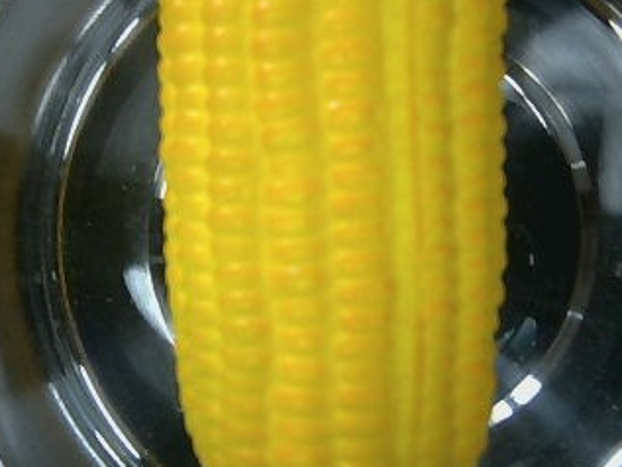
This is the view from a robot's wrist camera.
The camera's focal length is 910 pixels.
Checking: how far is the point at 59,77 from my camera right now? 25 cm
Does the camera see the point at 570,205 from a shorter distance than the point at 248,116? Write 1 for yes and 0 for no. 0
What margin of depth does the point at 132,328 have over the point at 475,79? 15 cm
Distance of the point at 460,0 from camera < 23 cm? Write 1 for yes and 0 for no. 1
